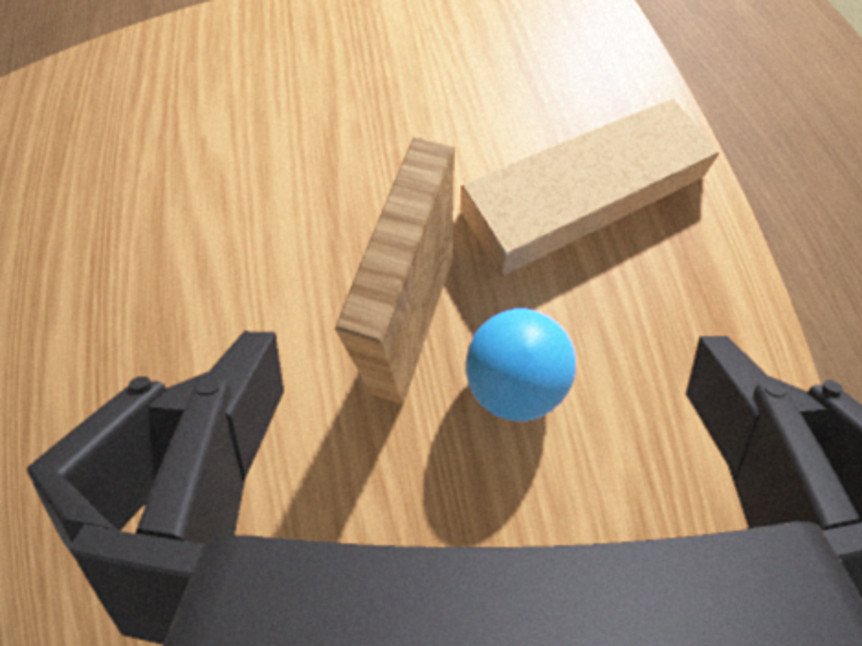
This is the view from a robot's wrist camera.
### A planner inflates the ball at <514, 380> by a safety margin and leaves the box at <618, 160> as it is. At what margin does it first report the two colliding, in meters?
around 0.023 m

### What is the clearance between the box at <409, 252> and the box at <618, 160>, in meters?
around 0.015 m

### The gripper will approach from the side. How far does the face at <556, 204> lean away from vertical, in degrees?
around 90°

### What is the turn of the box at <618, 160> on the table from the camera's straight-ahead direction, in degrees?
around 67°

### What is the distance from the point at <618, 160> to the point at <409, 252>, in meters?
around 0.127 m

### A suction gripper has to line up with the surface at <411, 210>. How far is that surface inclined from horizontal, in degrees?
around 0°

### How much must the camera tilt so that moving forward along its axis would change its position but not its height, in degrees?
around 71°

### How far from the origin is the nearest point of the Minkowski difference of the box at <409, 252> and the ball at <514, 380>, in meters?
around 0.018 m

